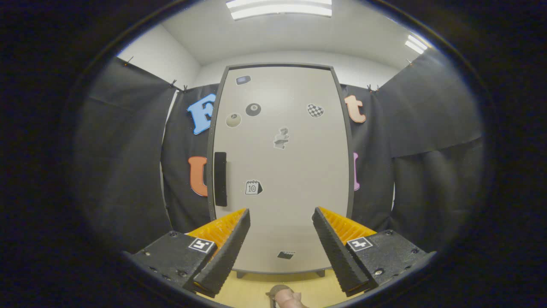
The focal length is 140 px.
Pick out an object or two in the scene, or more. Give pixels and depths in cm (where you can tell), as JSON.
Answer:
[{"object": "pinkish shoe", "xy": [286, 297]}, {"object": "shoe cabinet", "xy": [280, 171], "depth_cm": 32.7}, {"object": "black vertical handle", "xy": [220, 179], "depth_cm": 31.3}, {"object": "light wooden floor", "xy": [252, 291]}]

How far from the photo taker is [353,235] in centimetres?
7.2

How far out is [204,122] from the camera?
96.7 centimetres

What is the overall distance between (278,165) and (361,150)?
88.2 cm

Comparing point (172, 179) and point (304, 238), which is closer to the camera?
point (304, 238)

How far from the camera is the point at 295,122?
0.345 metres

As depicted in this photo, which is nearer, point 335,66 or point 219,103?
point 219,103

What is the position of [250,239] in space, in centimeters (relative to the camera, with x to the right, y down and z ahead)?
(-7.2, 25.8, 30.0)

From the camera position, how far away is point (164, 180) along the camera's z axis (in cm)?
86.3

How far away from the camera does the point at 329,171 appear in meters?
0.319

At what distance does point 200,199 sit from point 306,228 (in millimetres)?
868

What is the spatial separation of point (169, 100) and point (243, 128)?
1248mm

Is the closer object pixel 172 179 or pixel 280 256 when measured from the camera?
pixel 280 256

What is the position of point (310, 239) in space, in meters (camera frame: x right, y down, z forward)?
(0.088, 0.256, 0.292)

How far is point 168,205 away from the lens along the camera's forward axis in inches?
33.25

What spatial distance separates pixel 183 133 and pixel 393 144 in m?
1.629

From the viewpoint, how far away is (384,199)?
75.2 cm

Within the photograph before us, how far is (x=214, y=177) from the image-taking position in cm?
31.6
